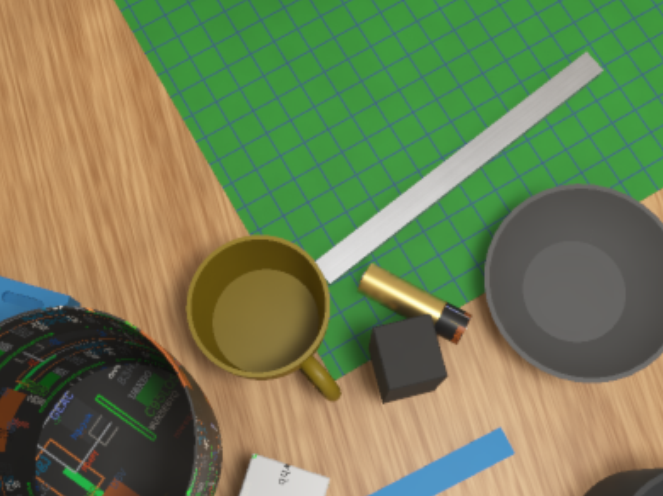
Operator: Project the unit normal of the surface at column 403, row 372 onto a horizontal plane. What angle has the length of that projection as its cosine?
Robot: ~90°
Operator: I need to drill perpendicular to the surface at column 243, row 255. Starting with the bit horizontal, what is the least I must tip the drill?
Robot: ~4°
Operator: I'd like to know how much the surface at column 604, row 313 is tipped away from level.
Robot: ~0°
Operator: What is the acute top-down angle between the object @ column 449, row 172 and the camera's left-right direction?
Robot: ~38°
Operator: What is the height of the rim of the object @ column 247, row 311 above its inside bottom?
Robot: ~6.2 cm
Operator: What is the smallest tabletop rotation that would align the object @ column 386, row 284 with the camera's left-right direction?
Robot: ~28°
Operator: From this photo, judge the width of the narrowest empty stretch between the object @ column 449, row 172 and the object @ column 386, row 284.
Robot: ~0.6 cm
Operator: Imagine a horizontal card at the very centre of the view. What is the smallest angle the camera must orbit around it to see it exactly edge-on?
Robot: ~77°
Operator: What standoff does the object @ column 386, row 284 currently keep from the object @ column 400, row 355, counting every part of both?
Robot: ~0.4 cm
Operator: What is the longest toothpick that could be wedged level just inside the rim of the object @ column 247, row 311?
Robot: ~7.7 cm
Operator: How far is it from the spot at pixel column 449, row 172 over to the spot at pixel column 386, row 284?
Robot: ~8.7 cm
